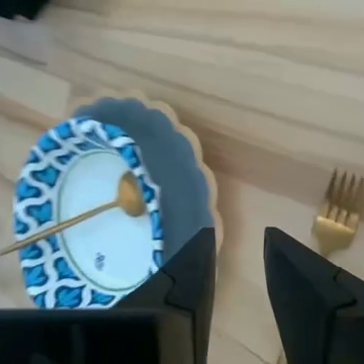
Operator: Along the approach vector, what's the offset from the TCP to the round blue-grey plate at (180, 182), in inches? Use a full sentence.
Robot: To be level with the round blue-grey plate at (180, 182), the gripper must still advance 5.6 inches.
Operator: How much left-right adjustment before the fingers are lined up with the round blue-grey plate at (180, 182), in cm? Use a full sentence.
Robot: To line the gripper up with the round blue-grey plate at (180, 182), it needs to move 3.5 centimeters to the left.
